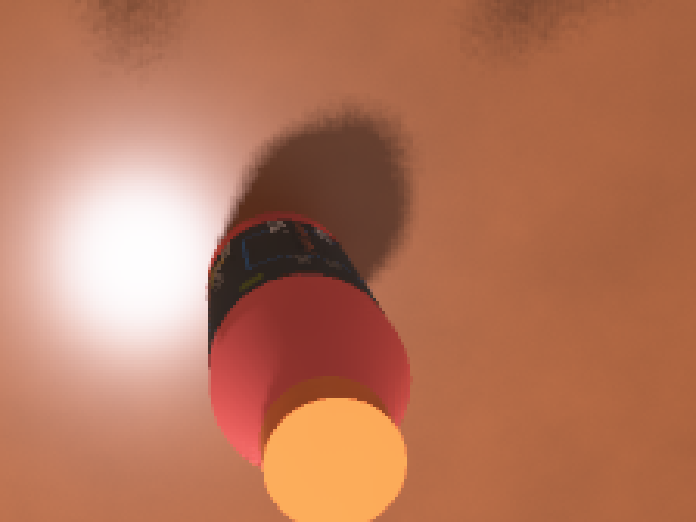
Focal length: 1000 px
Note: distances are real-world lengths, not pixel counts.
the spot at pixel (4,483)–the spot at pixel (60,60) distance: 16 cm
distance from camera to the bottle near (306,368): 22 cm
distance from camera to the spot at pixel (417,287): 37 cm
the spot at pixel (470,116) depth from viewpoint: 35 cm
the spot at pixel (675,346) depth beyond the spot at pixel (215,396): 14 cm
camera range to the spot at pixel (169,430): 36 cm
camera-to-spot at pixel (60,60) distance: 33 cm
the spot at pixel (4,483) z distance from camera: 36 cm
